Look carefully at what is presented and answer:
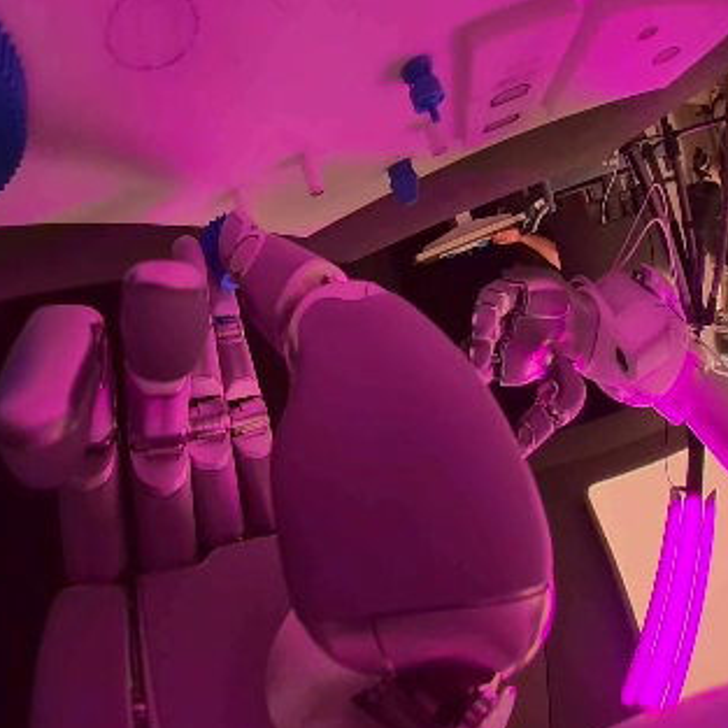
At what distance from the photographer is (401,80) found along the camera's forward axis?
4.31 inches

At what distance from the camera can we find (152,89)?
0.186ft

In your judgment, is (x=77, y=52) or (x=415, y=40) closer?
(x=77, y=52)

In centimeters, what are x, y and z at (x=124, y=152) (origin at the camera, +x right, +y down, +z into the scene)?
(-7.3, -5.4, 7.0)

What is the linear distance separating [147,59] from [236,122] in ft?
0.14

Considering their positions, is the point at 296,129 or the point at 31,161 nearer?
the point at 31,161

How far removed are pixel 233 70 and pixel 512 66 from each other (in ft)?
0.38

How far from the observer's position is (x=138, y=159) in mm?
78

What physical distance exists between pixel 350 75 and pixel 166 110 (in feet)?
0.21

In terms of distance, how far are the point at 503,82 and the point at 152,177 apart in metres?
0.16

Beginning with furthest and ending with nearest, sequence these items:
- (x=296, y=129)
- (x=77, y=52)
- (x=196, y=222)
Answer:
(x=196, y=222) > (x=296, y=129) > (x=77, y=52)

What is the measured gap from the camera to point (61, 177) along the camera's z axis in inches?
2.33

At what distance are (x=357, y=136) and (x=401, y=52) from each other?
2.19 inches

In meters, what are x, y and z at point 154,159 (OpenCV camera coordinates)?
(-0.070, -0.058, 0.083)

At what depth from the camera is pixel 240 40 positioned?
0.194ft

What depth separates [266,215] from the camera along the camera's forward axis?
7.65 inches

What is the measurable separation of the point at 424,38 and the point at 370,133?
0.205 feet

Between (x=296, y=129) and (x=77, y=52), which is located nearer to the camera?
(x=77, y=52)

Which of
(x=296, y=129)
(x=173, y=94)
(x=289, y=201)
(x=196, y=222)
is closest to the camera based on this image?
(x=173, y=94)

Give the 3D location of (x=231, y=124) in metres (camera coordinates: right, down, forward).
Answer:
(-0.043, -0.068, 0.090)

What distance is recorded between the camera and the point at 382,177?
0.739 feet

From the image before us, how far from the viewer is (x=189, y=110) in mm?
72

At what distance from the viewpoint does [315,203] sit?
8.51 inches
